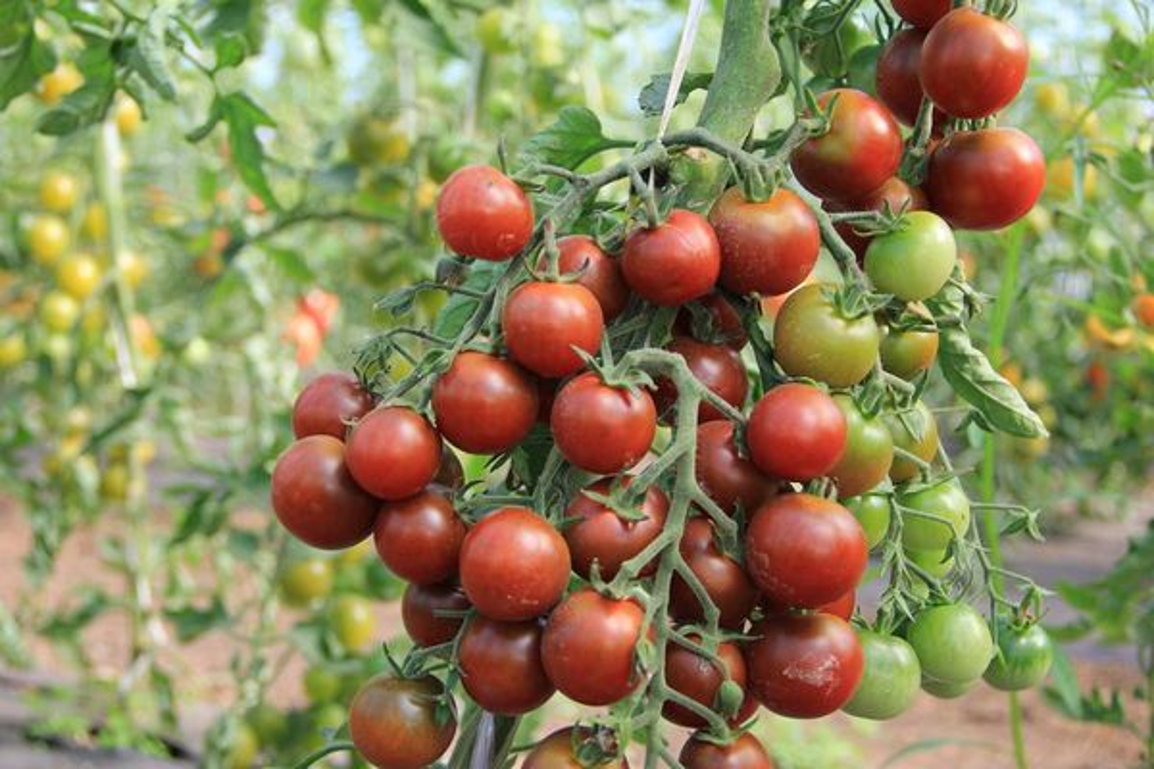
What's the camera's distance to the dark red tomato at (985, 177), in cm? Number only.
54.8
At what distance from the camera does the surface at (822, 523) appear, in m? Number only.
0.497
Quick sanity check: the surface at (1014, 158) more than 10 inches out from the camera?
Yes
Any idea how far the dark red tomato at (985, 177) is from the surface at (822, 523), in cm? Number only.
12.0
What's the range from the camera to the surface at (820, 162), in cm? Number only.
54.4
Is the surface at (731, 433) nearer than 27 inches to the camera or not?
Yes
